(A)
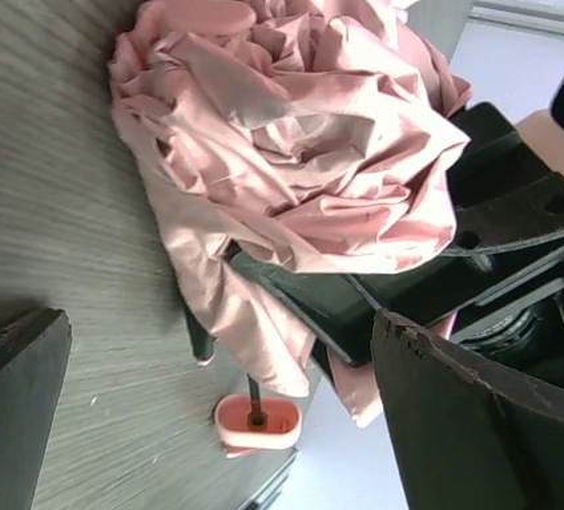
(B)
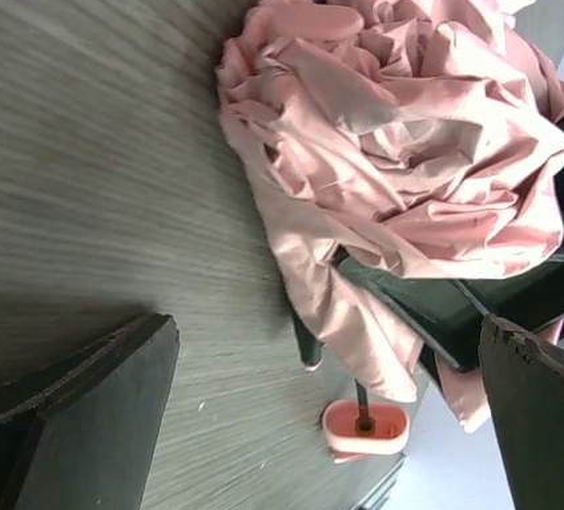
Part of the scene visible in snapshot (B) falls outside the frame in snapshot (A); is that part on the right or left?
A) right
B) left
B

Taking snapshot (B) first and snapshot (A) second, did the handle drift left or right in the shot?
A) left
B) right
A

